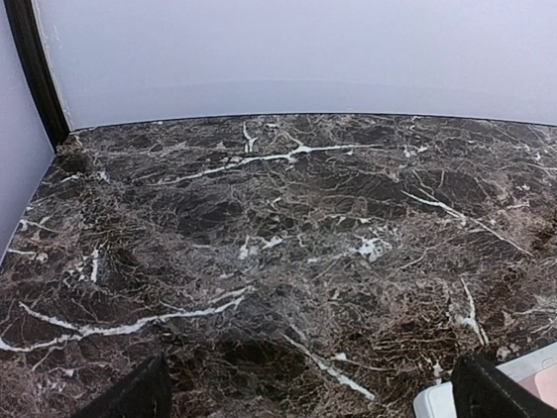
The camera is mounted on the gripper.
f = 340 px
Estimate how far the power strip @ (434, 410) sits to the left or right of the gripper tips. right by 80 millimetres
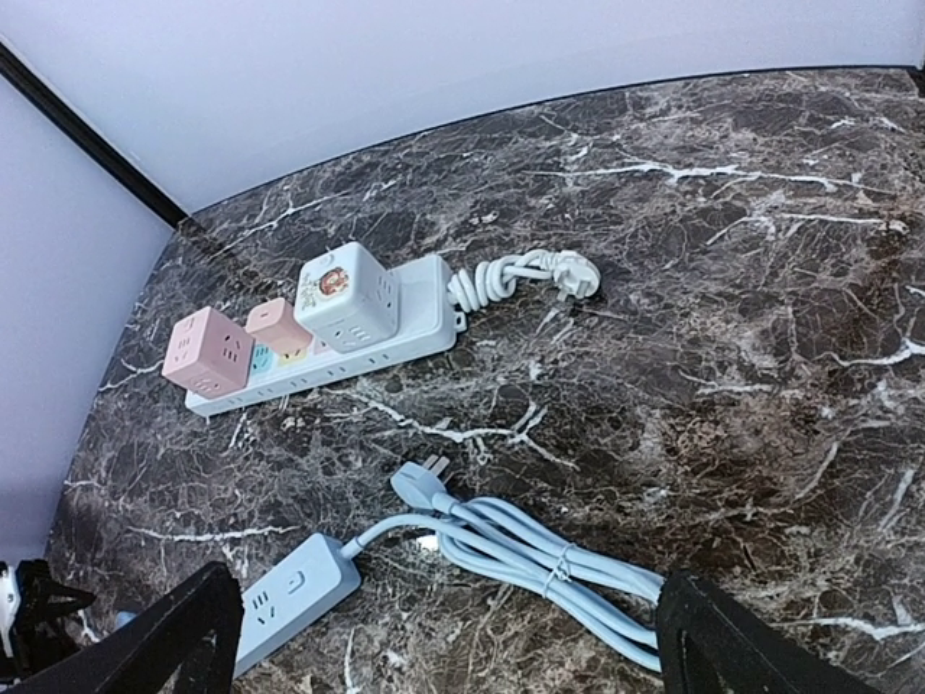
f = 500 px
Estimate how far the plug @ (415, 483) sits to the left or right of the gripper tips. left by 22 millimetres
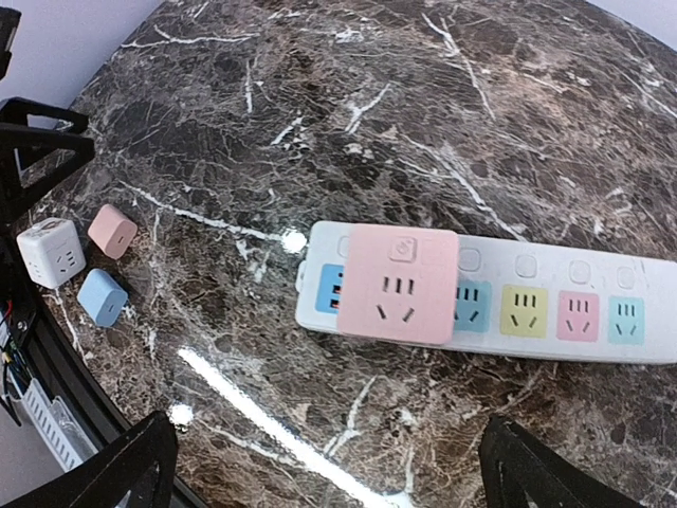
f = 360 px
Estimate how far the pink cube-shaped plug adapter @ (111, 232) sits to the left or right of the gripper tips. left by 217 millimetres
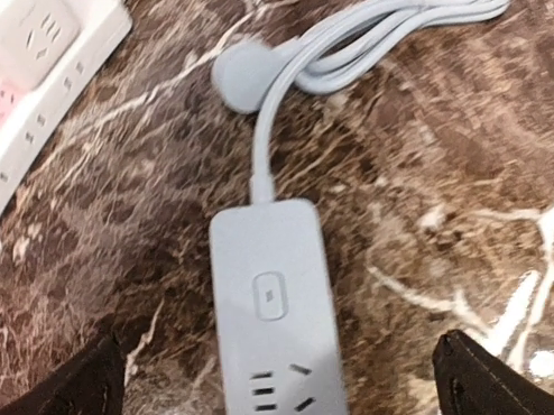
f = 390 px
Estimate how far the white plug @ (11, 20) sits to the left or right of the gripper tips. left by 141 millimetres
